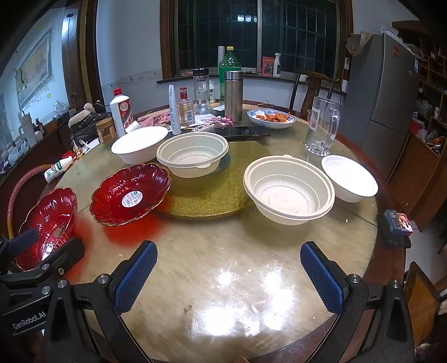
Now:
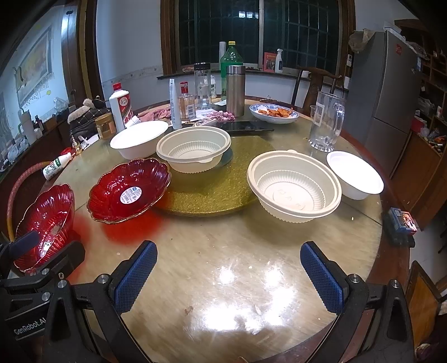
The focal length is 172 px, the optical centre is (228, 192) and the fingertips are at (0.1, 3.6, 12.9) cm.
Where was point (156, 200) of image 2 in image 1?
[156, 204]
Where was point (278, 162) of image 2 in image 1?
[274, 167]
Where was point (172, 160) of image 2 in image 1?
[172, 165]
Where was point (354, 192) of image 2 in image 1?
[348, 195]
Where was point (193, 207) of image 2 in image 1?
[192, 210]
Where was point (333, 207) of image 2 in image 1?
[326, 210]
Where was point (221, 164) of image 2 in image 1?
[219, 169]
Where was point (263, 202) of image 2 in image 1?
[259, 206]
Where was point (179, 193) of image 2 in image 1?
[179, 197]
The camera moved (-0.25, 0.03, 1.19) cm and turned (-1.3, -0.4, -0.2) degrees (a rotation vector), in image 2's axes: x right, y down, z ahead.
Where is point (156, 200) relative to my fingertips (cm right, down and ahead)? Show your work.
Same point in image 1: (156, 204)
Lens distortion: small
Without the rotation = (156, 204) rotated by (1.3, 0.4, 0.2) degrees = (157, 200)
Disparity in x = 157 - 156 = 1 px, too small to triangulate
Depth: about 22.7 cm
Right of the camera: about -10.1 cm
Down from the camera: about 1.1 cm
Offset = (right, down, depth) - fingertips = (-10.1, 1.1, 22.7) - (0.1, 3.6, 12.9) = (-10.2, -2.5, 9.8) cm
Between the fingers? no
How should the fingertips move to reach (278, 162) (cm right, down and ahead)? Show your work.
Same point in image 1: (274, 167)
Lens distortion: small
Without the rotation = (274, 167) rotated by (1.3, 0.4, 0.2) degrees = (276, 163)
Disparity in x = 276 - 278 = -2 px, too small to triangulate
Depth: about 29.1 cm
Right of the camera: about 8.9 cm
Down from the camera: about -5.2 cm
Offset = (right, down, depth) - fingertips = (8.9, -5.2, 29.1) - (0.1, 3.6, 12.9) = (8.8, -8.8, 16.2) cm
Between the fingers? no
